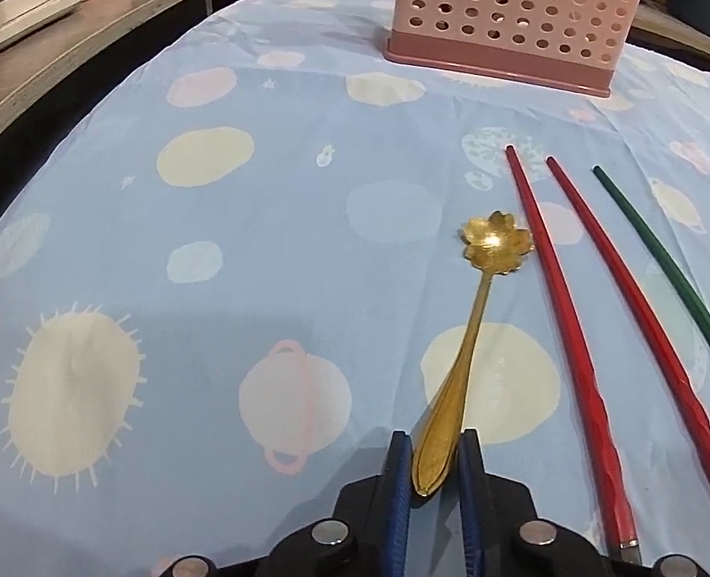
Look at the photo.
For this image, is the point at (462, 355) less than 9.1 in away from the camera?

yep

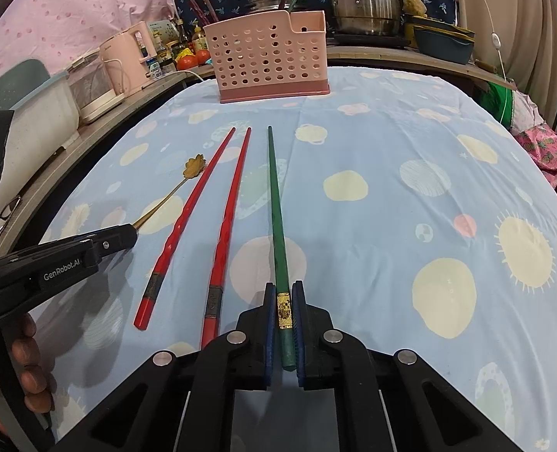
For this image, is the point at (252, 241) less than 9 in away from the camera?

yep

